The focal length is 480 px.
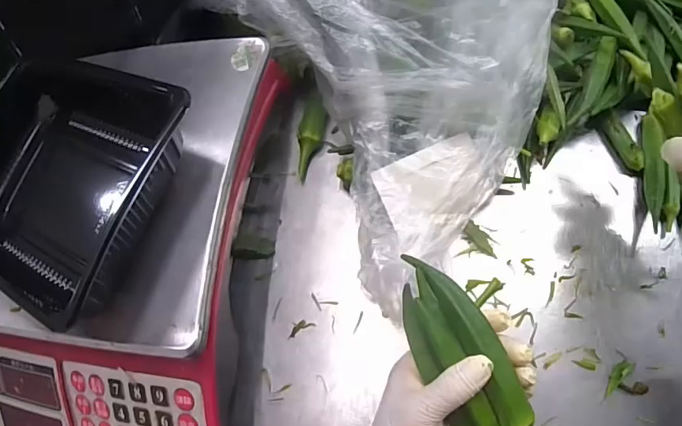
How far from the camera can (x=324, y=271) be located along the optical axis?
37.0 centimetres

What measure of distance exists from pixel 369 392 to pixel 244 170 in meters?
0.176

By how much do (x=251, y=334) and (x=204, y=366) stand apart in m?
0.091

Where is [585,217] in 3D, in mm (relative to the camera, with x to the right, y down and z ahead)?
(198, 1, 359)

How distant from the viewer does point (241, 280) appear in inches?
14.97

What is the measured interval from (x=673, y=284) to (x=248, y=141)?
354 millimetres

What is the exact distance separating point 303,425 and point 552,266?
0.225m

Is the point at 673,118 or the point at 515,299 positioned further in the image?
the point at 515,299

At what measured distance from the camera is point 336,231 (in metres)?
0.384

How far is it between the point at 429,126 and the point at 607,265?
18.1cm

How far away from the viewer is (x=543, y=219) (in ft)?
1.201

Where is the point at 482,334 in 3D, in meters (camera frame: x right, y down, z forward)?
(0.080, 0.070, 0.262)

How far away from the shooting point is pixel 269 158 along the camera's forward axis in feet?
1.333

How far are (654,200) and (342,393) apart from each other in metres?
0.298

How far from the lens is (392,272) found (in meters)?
0.323

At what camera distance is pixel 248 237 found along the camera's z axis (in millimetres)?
384

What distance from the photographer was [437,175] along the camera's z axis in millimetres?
355

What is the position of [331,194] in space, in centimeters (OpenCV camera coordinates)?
(-0.8, -1.5, 39.8)

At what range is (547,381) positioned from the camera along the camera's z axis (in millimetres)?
311
